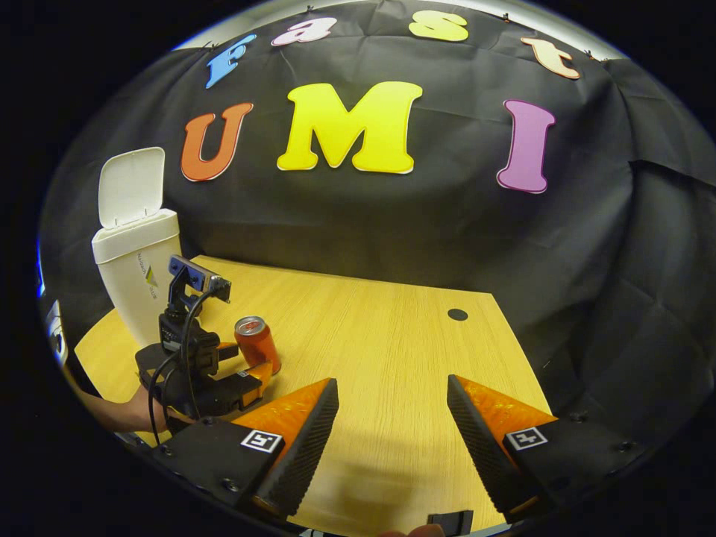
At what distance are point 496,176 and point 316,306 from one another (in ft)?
1.901

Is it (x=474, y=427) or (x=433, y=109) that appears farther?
(x=433, y=109)

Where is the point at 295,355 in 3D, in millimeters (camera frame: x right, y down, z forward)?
(-128, 190, 429)

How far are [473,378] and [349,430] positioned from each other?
0.253 metres

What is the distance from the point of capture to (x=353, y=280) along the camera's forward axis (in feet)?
2.394

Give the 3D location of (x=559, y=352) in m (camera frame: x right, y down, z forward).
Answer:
(0.765, 0.372, 0.619)

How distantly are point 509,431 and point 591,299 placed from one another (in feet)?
2.734

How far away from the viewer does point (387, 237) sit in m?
0.618

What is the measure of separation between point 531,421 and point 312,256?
2.227 feet

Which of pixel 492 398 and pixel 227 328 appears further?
pixel 227 328

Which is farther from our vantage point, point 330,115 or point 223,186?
point 223,186

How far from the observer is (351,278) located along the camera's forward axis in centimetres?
74.3

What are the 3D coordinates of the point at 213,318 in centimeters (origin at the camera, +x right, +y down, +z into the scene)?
(-36.9, 13.4, 50.7)

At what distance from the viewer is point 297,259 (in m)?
0.714

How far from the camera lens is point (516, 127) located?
15.12 inches

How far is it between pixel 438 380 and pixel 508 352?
7.66 inches

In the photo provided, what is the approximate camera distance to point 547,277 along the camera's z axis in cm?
55.6

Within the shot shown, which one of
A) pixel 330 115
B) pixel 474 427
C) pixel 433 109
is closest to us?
pixel 474 427

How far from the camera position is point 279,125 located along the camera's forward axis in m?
0.514

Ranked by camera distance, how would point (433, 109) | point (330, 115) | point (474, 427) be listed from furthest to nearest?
point (330, 115)
point (433, 109)
point (474, 427)

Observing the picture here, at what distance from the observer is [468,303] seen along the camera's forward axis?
617 mm

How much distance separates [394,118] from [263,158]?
1.200ft

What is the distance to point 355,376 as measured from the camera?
388 mm
